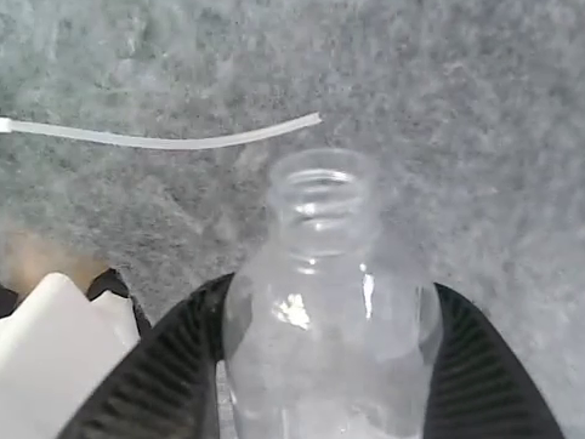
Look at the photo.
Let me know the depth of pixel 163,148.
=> approximately 17.6 cm
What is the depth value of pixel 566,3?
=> approximately 15.5 cm
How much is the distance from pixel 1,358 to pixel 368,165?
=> approximately 11.3 cm
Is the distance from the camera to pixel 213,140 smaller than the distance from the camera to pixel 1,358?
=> no
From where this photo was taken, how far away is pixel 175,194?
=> approximately 18.2 cm
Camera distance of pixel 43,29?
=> approximately 16.4 cm
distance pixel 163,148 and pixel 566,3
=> approximately 13.0 cm
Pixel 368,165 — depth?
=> approximately 17.6 cm
